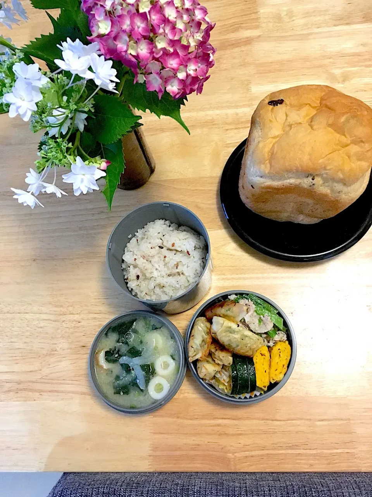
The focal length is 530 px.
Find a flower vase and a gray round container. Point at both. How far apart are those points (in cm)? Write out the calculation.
Flower vase: pixel (136, 161), depth ≈ 58.4 cm
Gray round container: pixel (272, 386), depth ≈ 54.0 cm
Gap across the image ≈ 27.5 cm
Depth gap = 58.4 − 54.0 = 4.4 cm
Straight-line distance = √(gap across the image² + depth gap²) = √(27.5² + 4.4²) = 27.8 cm
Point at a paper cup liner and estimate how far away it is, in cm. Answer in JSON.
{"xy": [237, 397], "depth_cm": 53.8}
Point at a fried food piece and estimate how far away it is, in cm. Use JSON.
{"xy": [235, 337], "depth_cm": 52.8}
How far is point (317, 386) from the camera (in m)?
0.556
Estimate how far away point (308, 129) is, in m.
0.518
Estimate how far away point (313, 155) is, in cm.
51.0
